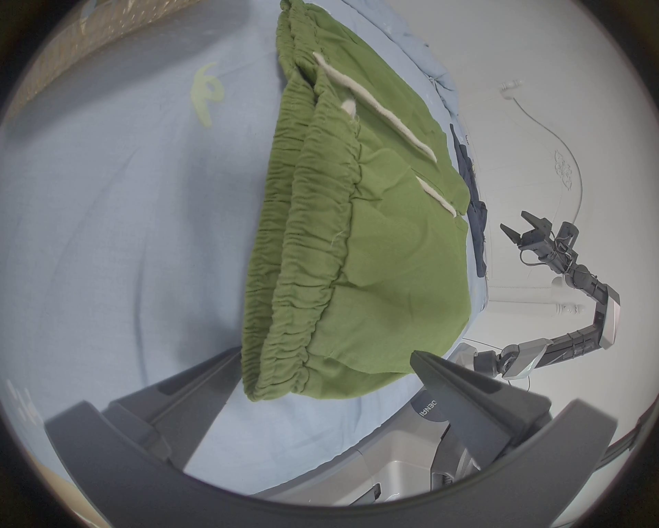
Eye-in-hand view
As seen in the photo, which lies farther from the camera: the surface at x=469, y=221 or the surface at x=218, y=350? the surface at x=469, y=221
What distance separates the surface at x=218, y=350 from the surface at x=436, y=169? [cm] 27.6 cm
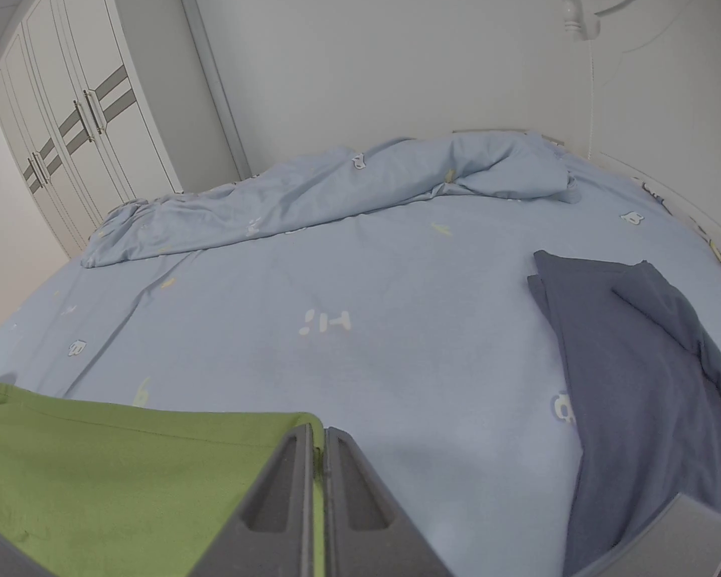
As seen in the photo, which lies farther from the camera: the surface at x=248, y=257 or the surface at x=255, y=324? the surface at x=248, y=257
What distance separates the surface at x=202, y=232 from the surface at x=248, y=257? [cm] 18.4 cm
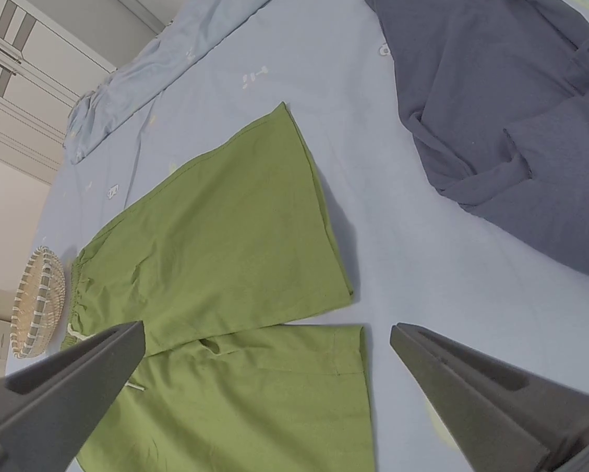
As seen in the photo, which lies farther from the camera: the surface at x=139, y=62 or the surface at x=202, y=106? the surface at x=139, y=62
What distance separates the surface at x=202, y=106 from the surface at x=139, y=62? [cm] 40.2 cm
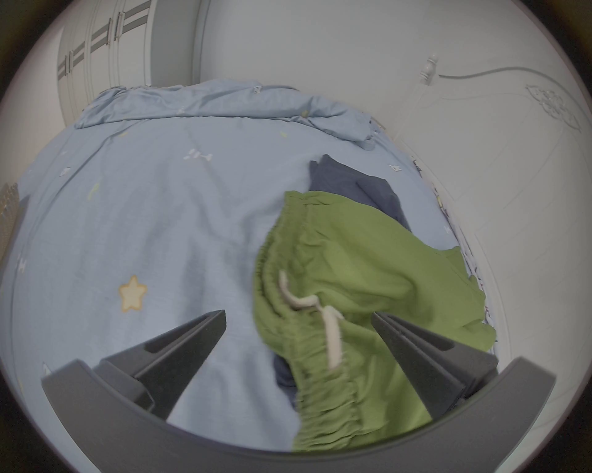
As seen in the photo, which lies farther from the camera: the surface at x=235, y=123 or the surface at x=299, y=119? the surface at x=299, y=119
What distance separates the surface at x=235, y=123 from the surface at x=226, y=369? [cm] 48.5 cm
